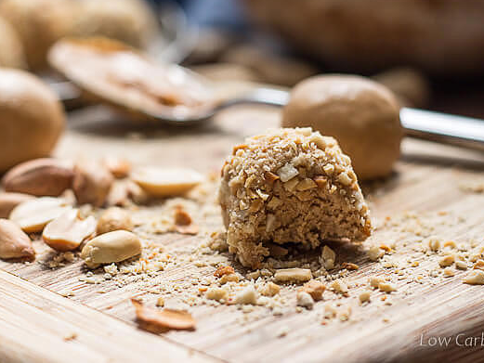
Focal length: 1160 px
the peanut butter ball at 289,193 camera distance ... 22.7 cm
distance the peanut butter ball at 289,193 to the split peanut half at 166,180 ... 4.2 cm
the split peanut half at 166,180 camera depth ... 26.0 cm
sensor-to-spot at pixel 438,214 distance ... 24.7 cm
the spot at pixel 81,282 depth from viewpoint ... 21.9 cm
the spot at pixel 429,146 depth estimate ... 28.8 cm
